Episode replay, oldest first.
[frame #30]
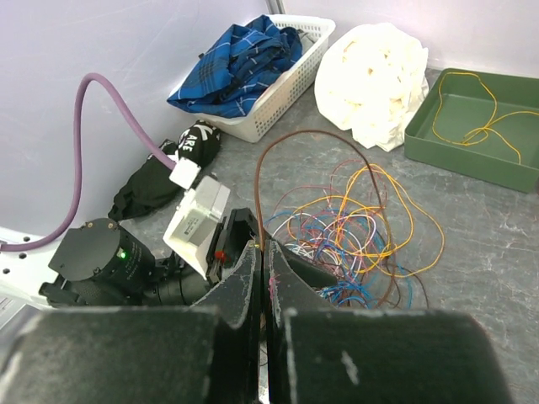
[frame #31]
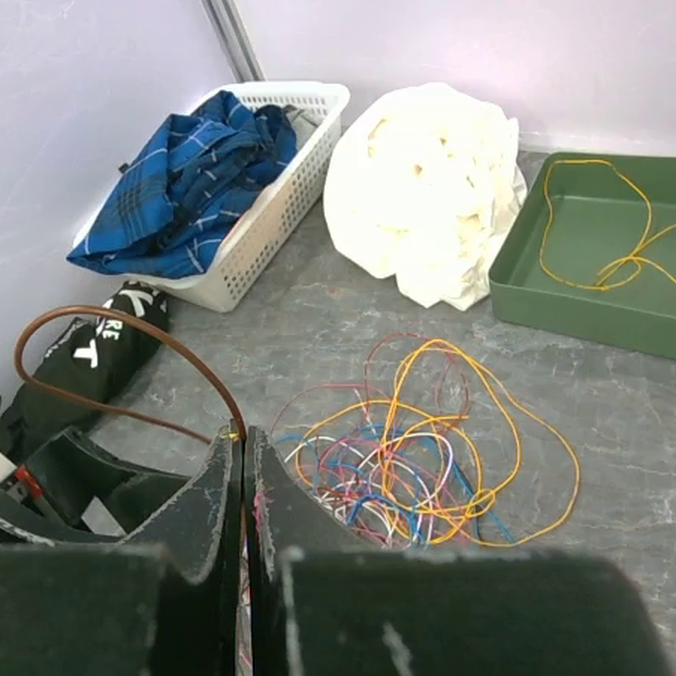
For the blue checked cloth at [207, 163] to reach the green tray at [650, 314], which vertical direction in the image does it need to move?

Down.

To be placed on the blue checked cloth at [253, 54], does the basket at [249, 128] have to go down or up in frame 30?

Up.

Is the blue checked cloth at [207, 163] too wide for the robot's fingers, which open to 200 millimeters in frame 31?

No.

